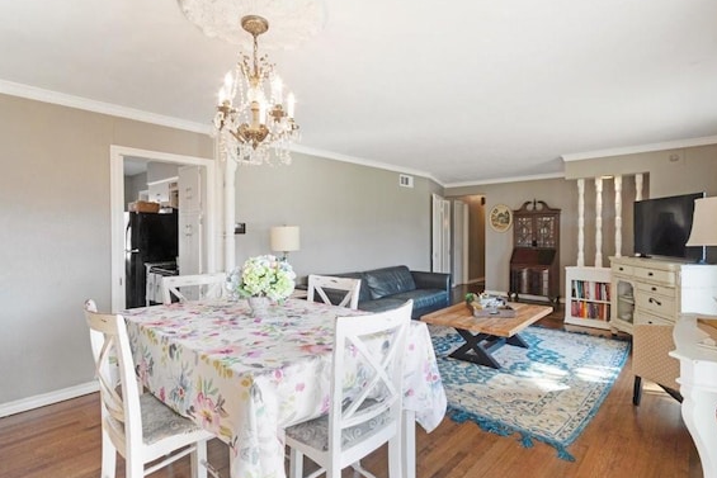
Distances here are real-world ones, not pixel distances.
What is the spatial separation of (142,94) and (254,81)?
158 cm

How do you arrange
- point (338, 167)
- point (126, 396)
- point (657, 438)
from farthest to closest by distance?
point (338, 167) → point (657, 438) → point (126, 396)

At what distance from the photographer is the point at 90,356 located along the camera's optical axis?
318 centimetres

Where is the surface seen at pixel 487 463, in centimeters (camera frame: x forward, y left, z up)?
(221, -75, -130)

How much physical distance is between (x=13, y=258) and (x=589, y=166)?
6.39 meters

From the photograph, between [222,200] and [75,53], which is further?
[222,200]

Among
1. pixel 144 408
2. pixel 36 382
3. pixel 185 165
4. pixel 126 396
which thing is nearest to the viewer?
pixel 126 396

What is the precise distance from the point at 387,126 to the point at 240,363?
311 centimetres

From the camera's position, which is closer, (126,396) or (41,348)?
(126,396)

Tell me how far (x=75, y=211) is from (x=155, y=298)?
80.6 inches

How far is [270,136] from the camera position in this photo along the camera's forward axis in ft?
6.98

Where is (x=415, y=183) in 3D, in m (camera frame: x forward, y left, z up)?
(6.95, -1.05, 1.04)

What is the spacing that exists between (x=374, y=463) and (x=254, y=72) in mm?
2279

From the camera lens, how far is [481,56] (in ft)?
7.66

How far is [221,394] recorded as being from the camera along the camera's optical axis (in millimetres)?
1353

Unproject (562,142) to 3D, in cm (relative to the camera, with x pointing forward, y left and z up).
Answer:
(464, -251, 119)

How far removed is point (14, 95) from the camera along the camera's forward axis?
9.00 feet

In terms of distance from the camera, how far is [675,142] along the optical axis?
4.59m

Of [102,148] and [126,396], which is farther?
[102,148]

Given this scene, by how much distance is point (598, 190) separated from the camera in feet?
17.7

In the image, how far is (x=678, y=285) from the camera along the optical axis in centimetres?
365

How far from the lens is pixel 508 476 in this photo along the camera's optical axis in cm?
209

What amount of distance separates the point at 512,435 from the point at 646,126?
3.50m
